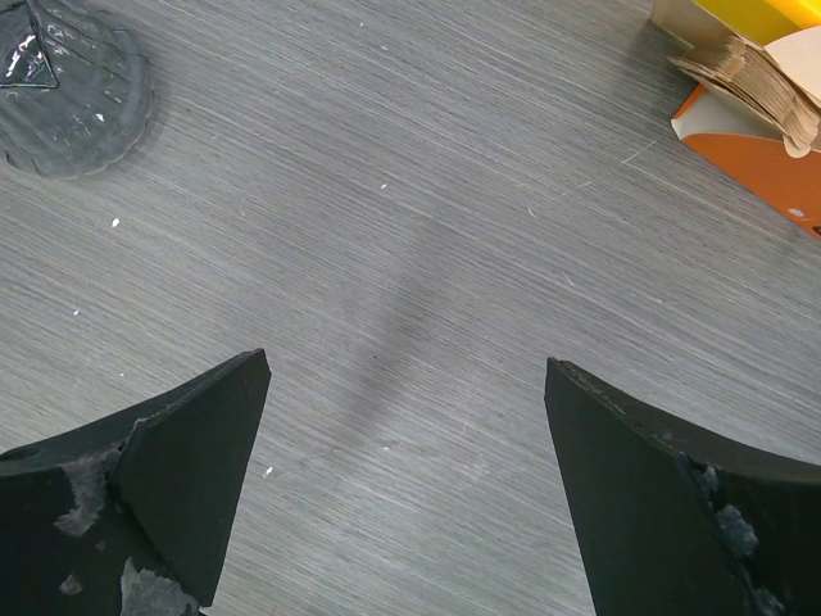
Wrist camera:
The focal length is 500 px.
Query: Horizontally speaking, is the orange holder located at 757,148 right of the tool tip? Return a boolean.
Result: true
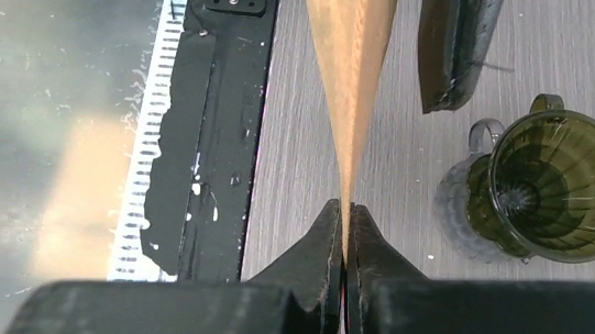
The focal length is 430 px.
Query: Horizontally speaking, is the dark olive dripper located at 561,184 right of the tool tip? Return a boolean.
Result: true
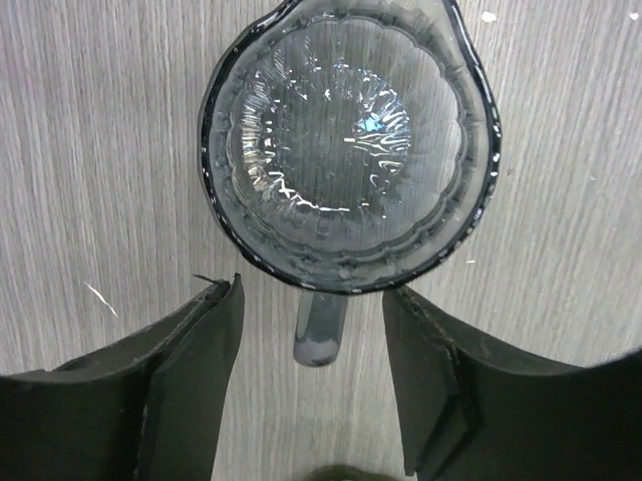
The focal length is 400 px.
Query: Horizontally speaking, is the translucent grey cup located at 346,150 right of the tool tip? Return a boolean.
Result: true
